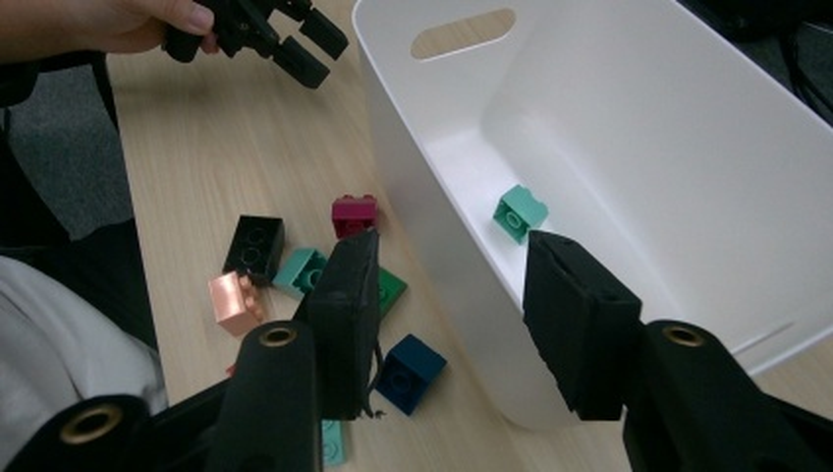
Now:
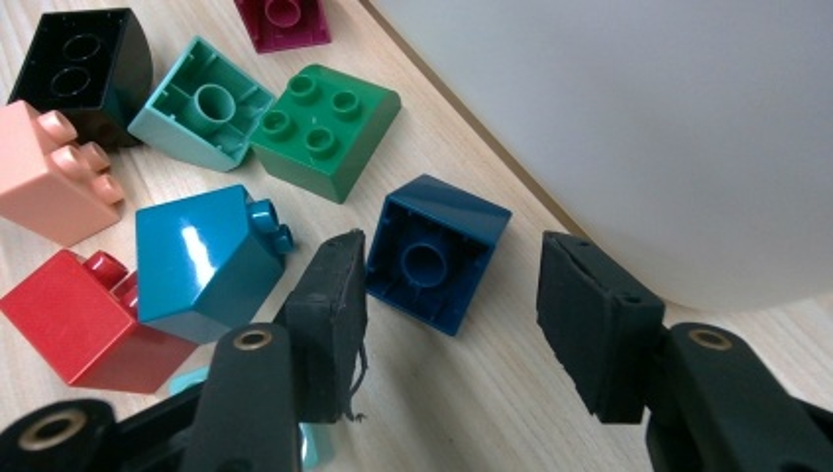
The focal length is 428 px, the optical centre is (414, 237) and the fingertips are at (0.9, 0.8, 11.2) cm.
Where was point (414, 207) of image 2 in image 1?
[399, 357]
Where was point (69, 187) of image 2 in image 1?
[248, 315]
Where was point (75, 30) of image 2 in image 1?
[254, 225]
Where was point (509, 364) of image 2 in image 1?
[433, 433]
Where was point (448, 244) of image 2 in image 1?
[412, 375]
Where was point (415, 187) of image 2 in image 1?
[403, 344]
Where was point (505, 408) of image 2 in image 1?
[427, 455]
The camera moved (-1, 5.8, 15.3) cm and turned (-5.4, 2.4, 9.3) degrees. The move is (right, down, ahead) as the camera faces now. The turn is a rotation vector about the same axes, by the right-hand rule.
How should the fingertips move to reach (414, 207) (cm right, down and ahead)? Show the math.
Same point in image 1: (399, 357)
Lens distortion: small
Without the rotation = (399, 357) rotated by (5.4, -2.4, -9.3) degrees = (398, 317)
Parallax in y = 317 − 207 = 110 px
Pixels from centre = 317 − 237 = 80 px
Depth = (focal length × move down − pixels from centre × move ahead) / parallax = (428 × 5.8 − 80 × 15.3) / 110 = (2482.4 − 1224) / 110 = 1258.4 / 110 = 11.4 cm
Right of the camera = (x − centre x) × depth / focal length = (414 − 414) × 11.4 / 428 = 0.0 cm
Down from the camera = (y − centre y) × depth / focal length = (207 − 237) × 11.4 / 428 = -0.8 cm
Offset = (right, down, depth) − fingertips = (0.0, -0.8, 11.4) − (0.9, 0.8, 11.2) = (-0.9, -1.6, 0.2) cm
Would closing now pinch that exact spot? maybe
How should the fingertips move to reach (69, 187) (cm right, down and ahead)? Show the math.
Same point in image 1: (248, 315)
Lens distortion: small
Without the rotation = (248, 315) rotated by (5.4, -2.4, -9.3) degrees = (242, 302)
Parallax in x = 242 − 69 = 173 px
Pixels from centre = 242 − 414 = -172 px
Depth = (focal length × move right − pixels from centre × move ahead) / parallax = (428 × (-1) − (-172) × 15.3) / 173 = (-428 − (-2631.6)) / 173 = 2203.6 / 173 = 12.7 cm
Right of the camera ≈ -10.4 cm
Down from the camera ≈ -1.5 cm
Offset = (right, down, depth) − fingertips = (-10.4, -1.5, 12.7) − (0.9, 0.8, 11.2) = (-11.3, -2.3, 1.5) cm
Would closing now pinch that exact spot? no
